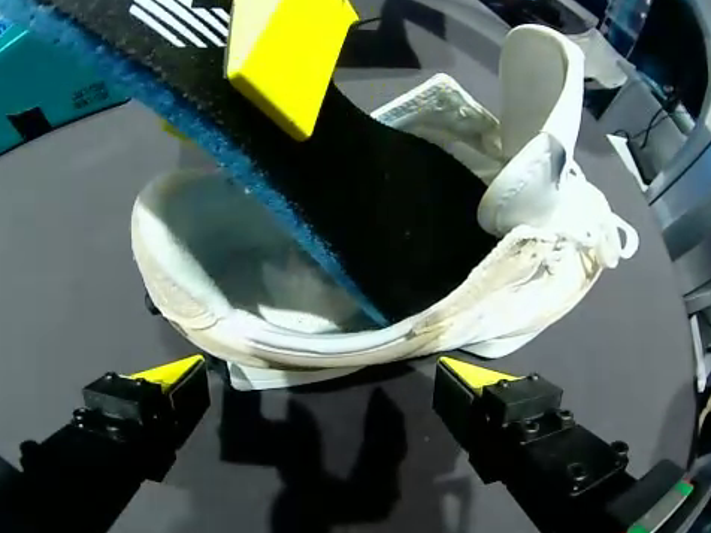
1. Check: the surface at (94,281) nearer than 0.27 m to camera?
yes
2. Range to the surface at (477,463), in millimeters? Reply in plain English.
Looking through the camera, the surface at (477,463) is about 78 mm away.
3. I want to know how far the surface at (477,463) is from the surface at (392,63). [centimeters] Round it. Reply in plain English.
distance from the surface at (477,463) to the surface at (392,63) is roughly 36 cm
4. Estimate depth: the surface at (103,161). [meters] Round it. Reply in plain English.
In camera coordinates, the surface at (103,161) has a depth of 0.21 m.
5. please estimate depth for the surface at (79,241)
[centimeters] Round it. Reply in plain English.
The z-distance from the camera to the surface at (79,241) is 18 cm.
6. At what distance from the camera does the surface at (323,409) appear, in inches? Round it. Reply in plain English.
The surface at (323,409) has a depth from the camera of 6 in.
